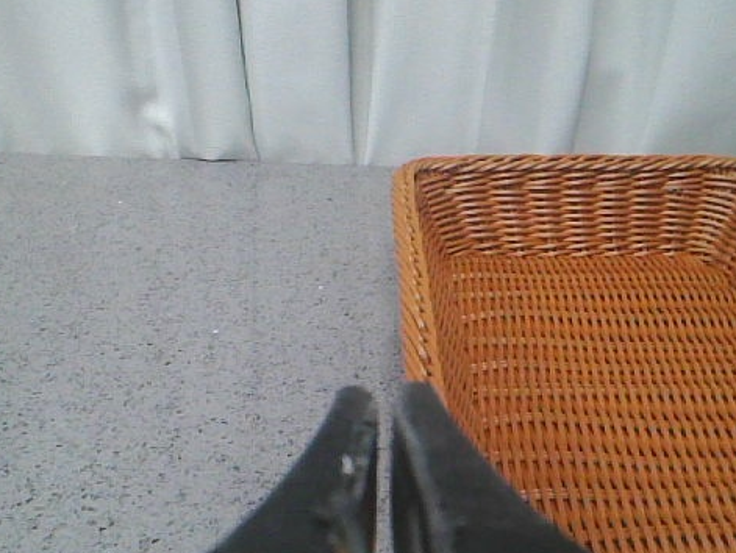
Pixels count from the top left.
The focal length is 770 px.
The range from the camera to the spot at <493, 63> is 59 cm.
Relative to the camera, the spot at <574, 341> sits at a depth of 41 cm.
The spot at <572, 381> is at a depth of 38 cm.
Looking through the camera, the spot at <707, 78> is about 57 cm away.
